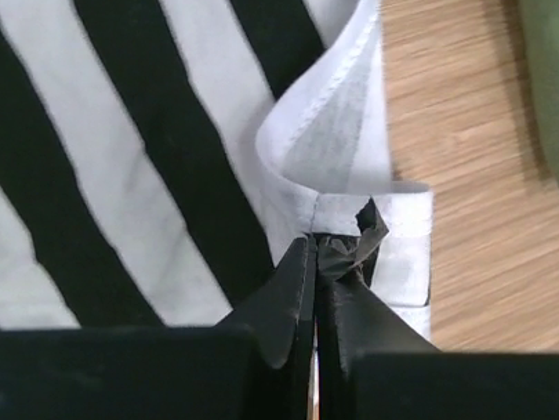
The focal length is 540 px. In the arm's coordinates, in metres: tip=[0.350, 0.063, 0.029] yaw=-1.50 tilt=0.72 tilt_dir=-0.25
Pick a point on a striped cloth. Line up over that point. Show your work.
Striped cloth: at (134, 87)
Going straight down, the gripper lands at: (303, 239)
Offset right in the picture ≈ -0.046 m
Offset up in the picture ≈ 0.045 m
Picture right, in the arm's axes = (cos(yaw), sin(yaw)) = (cos(-1.50), sin(-1.50)) = (0.071, -0.997)
Picture up, in the arm's axes = (-sin(yaw), cos(yaw)) = (0.997, 0.071)
Move = offset right × picture right + offset up × picture up = -0.046 × (0.071, -0.997) + 0.045 × (0.997, 0.071) = (0.042, 0.049) m
Goal = tip + move = (0.350, 0.063) + (0.042, 0.049) = (0.392, 0.112) m
Distance to move = √(0.042² + 0.049²) = 0.065 m
Lined up already (within 0.02 m)? 0.065 ≥ 0.02, so no
